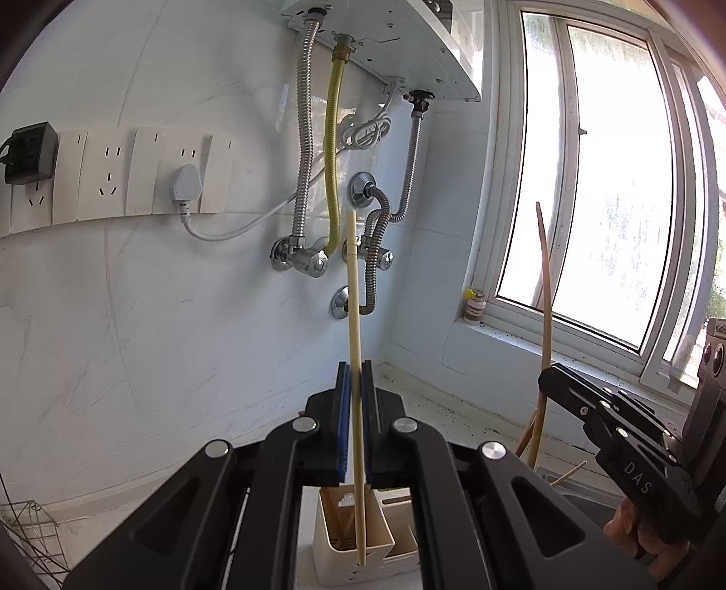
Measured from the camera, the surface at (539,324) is 55 cm away.
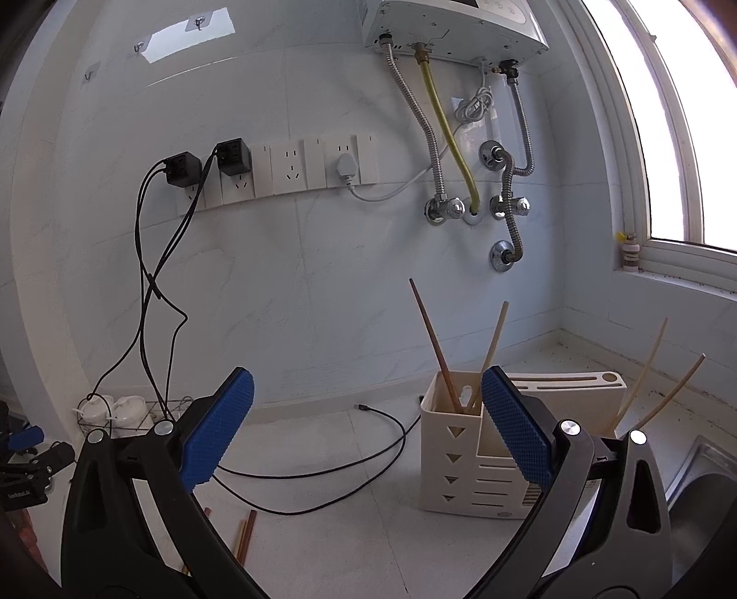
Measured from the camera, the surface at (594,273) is 49 cm away.
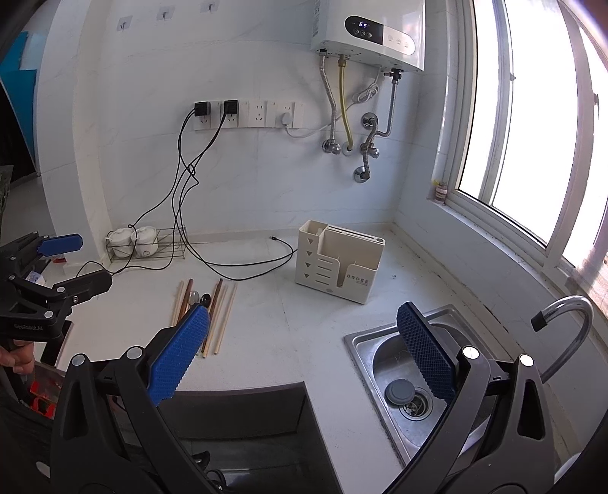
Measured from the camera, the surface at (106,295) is 50 cm away.
